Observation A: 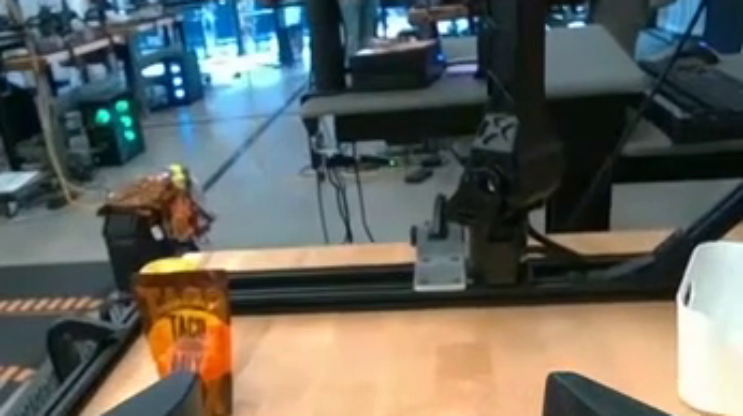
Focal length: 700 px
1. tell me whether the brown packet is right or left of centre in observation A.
left
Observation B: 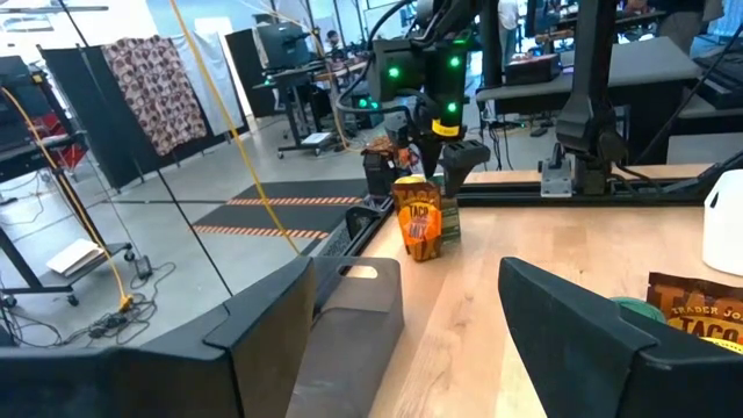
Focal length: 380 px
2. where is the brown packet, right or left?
right
